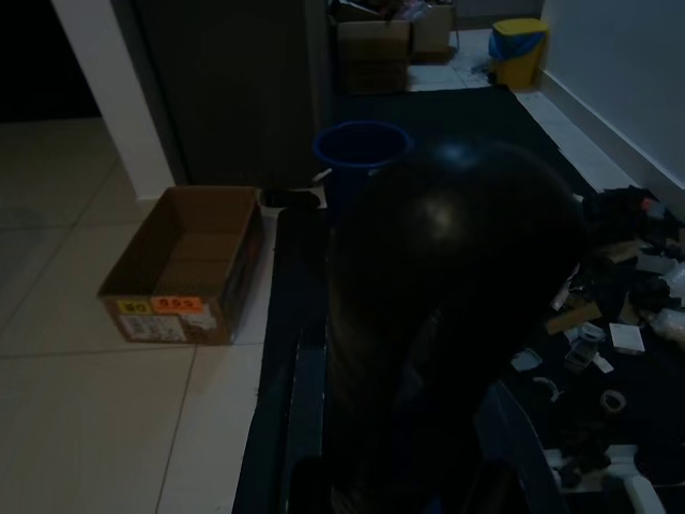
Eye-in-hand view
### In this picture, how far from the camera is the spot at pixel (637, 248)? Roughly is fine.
1.00 meters

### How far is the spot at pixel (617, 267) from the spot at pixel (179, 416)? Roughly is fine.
0.94 meters

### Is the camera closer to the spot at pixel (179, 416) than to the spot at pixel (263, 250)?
Yes

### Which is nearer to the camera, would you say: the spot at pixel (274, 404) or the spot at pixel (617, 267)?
The spot at pixel (274, 404)

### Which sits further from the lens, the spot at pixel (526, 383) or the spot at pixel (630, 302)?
The spot at pixel (630, 302)

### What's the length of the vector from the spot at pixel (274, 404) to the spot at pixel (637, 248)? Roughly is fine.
1.15 meters

